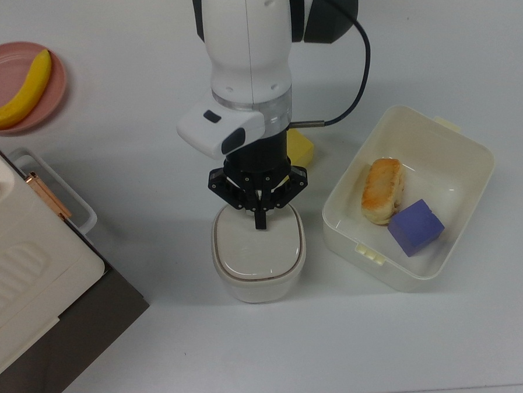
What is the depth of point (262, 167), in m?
0.60
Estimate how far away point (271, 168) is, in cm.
60.7
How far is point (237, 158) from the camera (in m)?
0.60
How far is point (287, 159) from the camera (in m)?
0.65
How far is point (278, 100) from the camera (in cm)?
54.3
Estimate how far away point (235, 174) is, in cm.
64.2
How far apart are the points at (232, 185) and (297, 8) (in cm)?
24.0
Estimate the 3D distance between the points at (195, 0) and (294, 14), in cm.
10.5
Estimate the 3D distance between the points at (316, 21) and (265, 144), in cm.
14.5
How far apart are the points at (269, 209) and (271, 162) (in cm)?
10.3
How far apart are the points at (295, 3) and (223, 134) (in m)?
0.16
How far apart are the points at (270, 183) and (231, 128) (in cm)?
13.1
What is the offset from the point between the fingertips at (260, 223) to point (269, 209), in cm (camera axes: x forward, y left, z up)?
-3.6, -1.3, 2.1
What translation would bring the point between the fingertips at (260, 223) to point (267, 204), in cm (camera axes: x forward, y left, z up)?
-4.4, -1.1, 2.9
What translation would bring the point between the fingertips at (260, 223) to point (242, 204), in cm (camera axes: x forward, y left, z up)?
-4.4, 2.2, 2.9
